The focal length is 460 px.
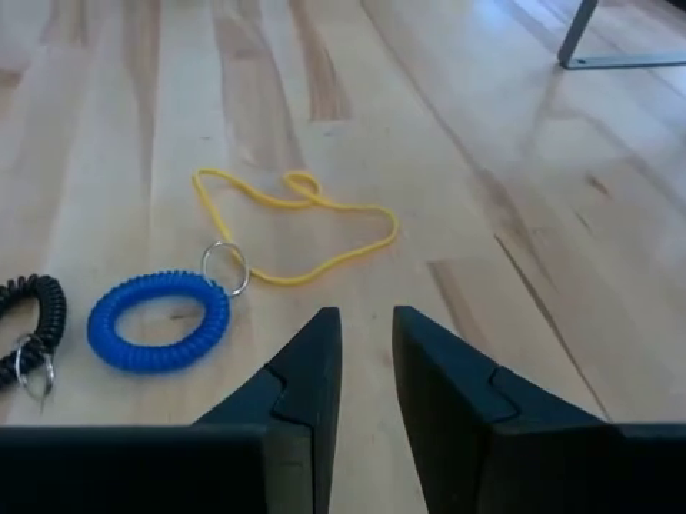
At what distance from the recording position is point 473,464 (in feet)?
0.207

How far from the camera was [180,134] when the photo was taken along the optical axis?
285mm

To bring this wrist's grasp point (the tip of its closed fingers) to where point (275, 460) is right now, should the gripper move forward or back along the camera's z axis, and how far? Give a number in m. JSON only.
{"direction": "back", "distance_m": 0.071}

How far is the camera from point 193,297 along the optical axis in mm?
204

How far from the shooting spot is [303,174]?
0.884 ft

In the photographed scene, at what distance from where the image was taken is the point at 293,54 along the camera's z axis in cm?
36.8

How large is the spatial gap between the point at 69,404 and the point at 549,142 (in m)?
0.309

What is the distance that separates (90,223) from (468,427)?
223 millimetres

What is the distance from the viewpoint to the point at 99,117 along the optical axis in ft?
0.954

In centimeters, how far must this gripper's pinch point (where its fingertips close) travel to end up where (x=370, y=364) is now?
8.7

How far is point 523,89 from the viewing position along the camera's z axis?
359 mm

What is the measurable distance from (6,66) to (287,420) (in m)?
0.387

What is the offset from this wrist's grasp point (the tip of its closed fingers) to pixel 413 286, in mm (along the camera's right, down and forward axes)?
(25, -5, 112)

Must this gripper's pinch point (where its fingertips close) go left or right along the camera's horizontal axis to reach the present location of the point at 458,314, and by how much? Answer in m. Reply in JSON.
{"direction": "right", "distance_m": 0.044}

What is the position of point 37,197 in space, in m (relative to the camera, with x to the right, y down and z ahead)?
(-0.160, -0.031, 0.239)

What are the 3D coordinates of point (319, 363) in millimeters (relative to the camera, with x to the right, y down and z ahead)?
(-4, 17, 76)

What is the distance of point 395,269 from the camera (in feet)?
0.747

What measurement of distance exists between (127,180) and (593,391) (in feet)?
0.820

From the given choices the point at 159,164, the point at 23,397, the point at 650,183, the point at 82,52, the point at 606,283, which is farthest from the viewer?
the point at 82,52

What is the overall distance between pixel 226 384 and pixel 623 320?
182 mm

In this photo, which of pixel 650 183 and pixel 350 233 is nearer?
pixel 350 233

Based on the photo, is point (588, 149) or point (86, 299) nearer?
point (86, 299)

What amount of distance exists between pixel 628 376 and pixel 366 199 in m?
0.149

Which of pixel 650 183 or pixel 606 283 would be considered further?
pixel 650 183

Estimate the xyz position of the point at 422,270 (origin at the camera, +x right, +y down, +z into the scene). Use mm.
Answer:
(38, 7, 228)

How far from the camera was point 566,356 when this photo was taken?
0.203m

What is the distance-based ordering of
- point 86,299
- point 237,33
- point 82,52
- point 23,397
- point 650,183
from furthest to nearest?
point 237,33, point 82,52, point 650,183, point 86,299, point 23,397
